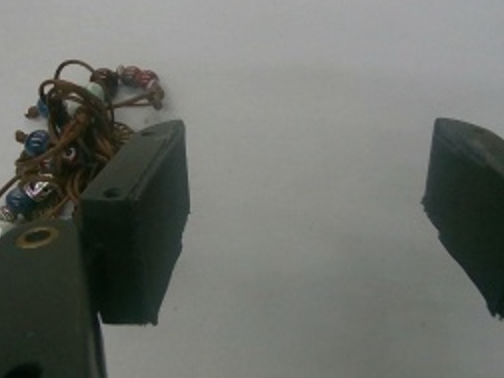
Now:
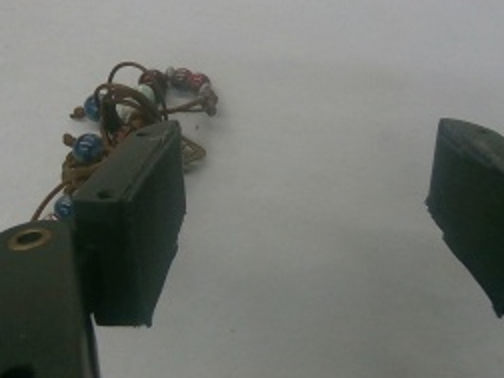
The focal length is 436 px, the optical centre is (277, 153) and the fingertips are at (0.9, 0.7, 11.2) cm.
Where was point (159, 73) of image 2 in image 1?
[109, 71]
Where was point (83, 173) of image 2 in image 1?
[31, 166]
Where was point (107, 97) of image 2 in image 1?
[51, 92]
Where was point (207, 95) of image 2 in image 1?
[153, 90]
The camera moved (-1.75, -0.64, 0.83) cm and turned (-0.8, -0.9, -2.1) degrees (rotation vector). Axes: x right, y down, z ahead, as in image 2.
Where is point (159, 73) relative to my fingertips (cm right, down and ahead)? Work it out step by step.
In image 1: (109, 71)
Lens distortion: small
Corrected for the turn = (109, 71) rotated by (0.8, 0.9, 2.1) degrees = (120, 59)
Disparity in x = 120 - 159 = -39 px
Pixels from centre = 120 - 277 = -157 px
Depth = (focal length * move right - pixels from centre * move ahead) / disparity = (436 * (-1.75) - (-157) * 0.83) / (-39) = (-763 - (-130.31)) / (-39) = -632.69 / (-39) = 16.2 cm
Right of the camera = (x - centre x) * depth / focal length = (159 - 277) * 16.2 / 436 = -4.4 cm
Down from the camera = (y - centre y) * depth / focal length = (73 - 153) * 16.2 / 436 = -3.0 cm
From the fingertips = (right, down, depth) - fingertips = (-4.4, -3.0, 16.2) - (0.9, 0.7, 11.2) = (-5.3, -3.7, 5.0) cm
Between the fingers? no
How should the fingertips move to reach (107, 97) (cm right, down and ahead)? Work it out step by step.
In image 1: (51, 92)
Lens distortion: small
Corrected for the turn = (51, 92) rotated by (0.8, 0.9, 2.1) degrees = (62, 78)
Disparity in x = 62 - 107 = -45 px
Pixels from centre = 62 - 277 = -215 px
Depth = (focal length * move right - pixels from centre * move ahead) / disparity = (436 * (-1.75) - (-215) * 0.83) / (-45) = (-763 - (-178.45)) / (-45) = -584.55 / (-45) = 13.0 cm
Right of the camera = (x - centre x) * depth / focal length = (107 - 277) * 13.0 / 436 = -5.1 cm
Down from the camera = (y - centre y) * depth / focal length = (97 - 153) * 13.0 / 436 = -1.7 cm
From the fingertips = (right, down, depth) - fingertips = (-5.1, -1.7, 13.0) - (0.9, 0.7, 11.2) = (-6.0, -2.4, 1.8) cm
Between the fingers? no
